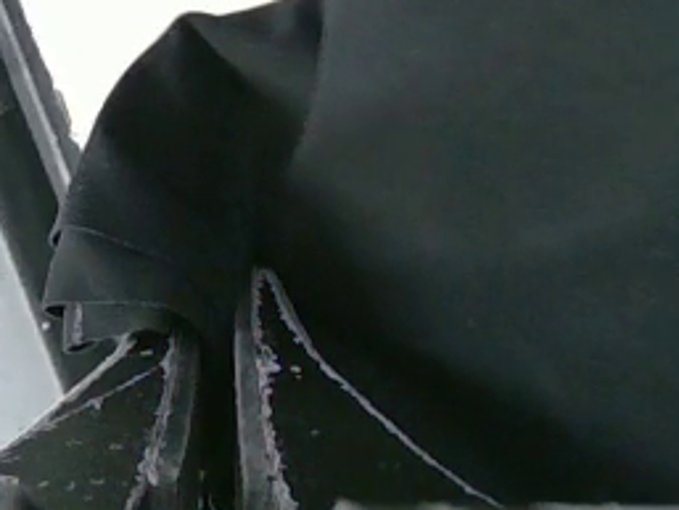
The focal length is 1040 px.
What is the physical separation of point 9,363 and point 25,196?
0.039m

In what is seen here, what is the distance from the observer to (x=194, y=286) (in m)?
0.126

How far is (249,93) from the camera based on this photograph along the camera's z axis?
0.454ft

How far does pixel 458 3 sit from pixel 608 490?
0.188 ft

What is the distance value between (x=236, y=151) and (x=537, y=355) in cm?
4.7

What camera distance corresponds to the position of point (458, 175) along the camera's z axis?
0.123 metres

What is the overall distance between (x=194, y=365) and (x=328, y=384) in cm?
1.4

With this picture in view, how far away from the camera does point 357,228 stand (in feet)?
0.438

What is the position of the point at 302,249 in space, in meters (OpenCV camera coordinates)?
(-0.005, -0.001, 0.140)

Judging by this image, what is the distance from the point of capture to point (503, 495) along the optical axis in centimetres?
13.2

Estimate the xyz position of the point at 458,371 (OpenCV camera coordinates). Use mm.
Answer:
(14, 14, 130)

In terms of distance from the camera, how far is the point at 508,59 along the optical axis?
113mm

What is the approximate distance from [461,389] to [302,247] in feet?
0.091

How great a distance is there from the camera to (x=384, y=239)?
132mm

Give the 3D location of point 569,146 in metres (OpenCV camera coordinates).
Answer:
(0.024, -0.012, 0.112)

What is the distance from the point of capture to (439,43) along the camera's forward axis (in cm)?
11.9

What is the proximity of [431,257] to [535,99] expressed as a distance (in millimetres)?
25

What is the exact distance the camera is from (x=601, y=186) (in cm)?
11.1
